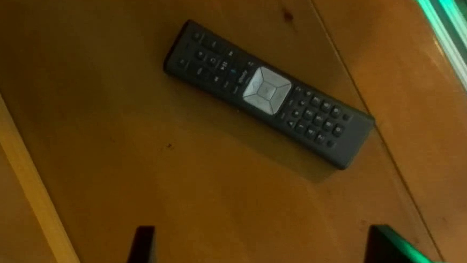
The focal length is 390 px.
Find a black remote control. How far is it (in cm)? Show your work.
Location: (328, 126)
Edge pixels: (174, 42), (361, 145)
Span in pixels = sqrt((361 - 174)^2 + (145 - 42)^2) = 213 px
True span ≈ 19.2 cm
Distance from the camera = focal length * true span / span in pixels = 390 * 19.2 / 213 = 35.2 cm
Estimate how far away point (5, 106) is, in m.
0.392
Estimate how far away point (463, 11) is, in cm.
43.0
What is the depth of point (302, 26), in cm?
36.3
